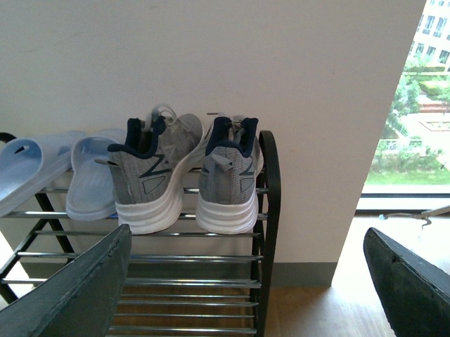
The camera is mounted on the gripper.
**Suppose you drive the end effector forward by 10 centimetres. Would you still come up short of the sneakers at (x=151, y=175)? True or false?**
true

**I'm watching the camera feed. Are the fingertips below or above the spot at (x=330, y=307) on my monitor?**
above

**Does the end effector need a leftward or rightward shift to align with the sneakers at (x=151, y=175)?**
left

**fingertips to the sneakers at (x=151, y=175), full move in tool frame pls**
left 9.7 centimetres; down 10.2 centimetres; forward 21.2 centimetres

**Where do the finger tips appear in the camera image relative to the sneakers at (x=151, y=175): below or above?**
below

